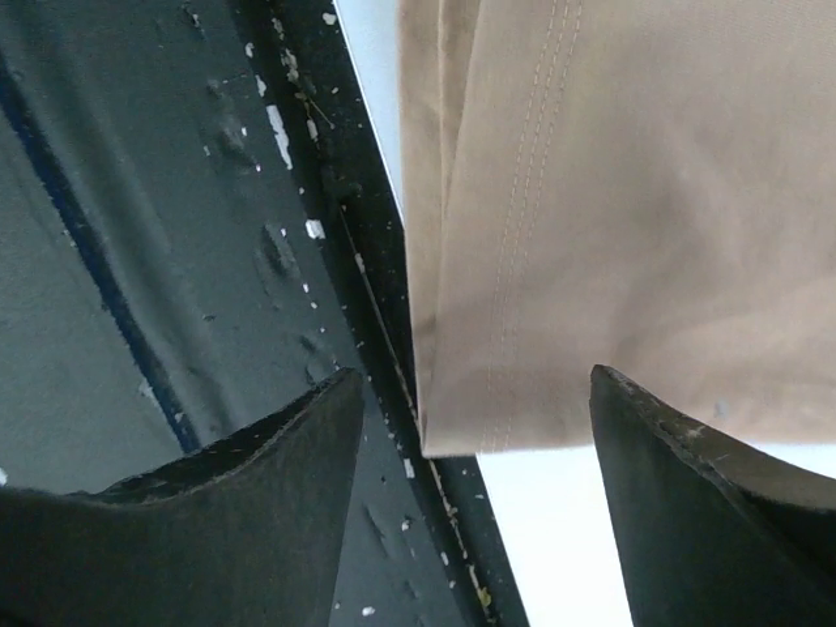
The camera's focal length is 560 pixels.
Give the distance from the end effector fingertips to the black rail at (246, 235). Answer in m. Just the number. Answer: 0.071
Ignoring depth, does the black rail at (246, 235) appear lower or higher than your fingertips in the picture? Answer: higher
